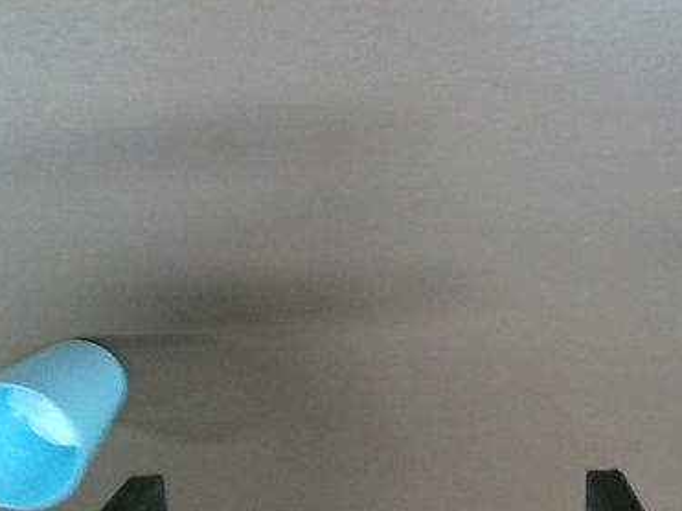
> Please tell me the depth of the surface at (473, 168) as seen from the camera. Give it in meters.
0.411 m
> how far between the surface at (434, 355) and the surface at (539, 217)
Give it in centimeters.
11.0 cm
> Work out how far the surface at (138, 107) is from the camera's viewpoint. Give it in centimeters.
42.7 cm
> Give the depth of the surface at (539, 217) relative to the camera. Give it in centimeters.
41.5 cm
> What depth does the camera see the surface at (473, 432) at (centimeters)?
46.3 cm
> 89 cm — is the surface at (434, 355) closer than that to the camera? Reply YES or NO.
YES
